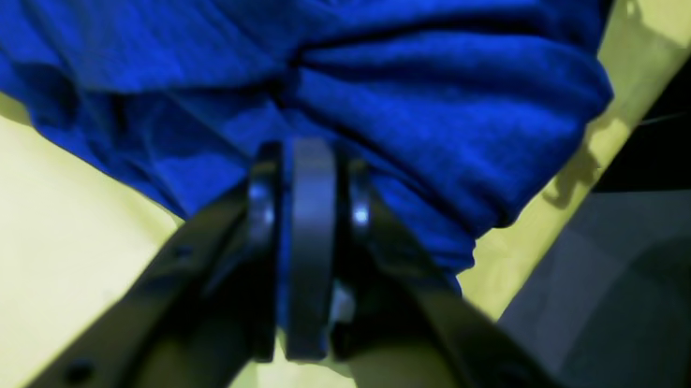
**Question:** Point (275, 93) or point (221, 219), which one's closer?
**Answer:** Point (221, 219).

**Question:** dist point (3, 136) to point (501, 113)?
**Answer:** 177 mm.

**Question:** Estimate the distance between the camera and point (501, 113).
**Answer:** 186 mm.

**Question:** At what distance from the camera does point (463, 138) appear?
**Answer:** 179 mm.

**Question:** Along the viewing direction, how far away is point (3, 136)?
**Answer:** 173 mm.

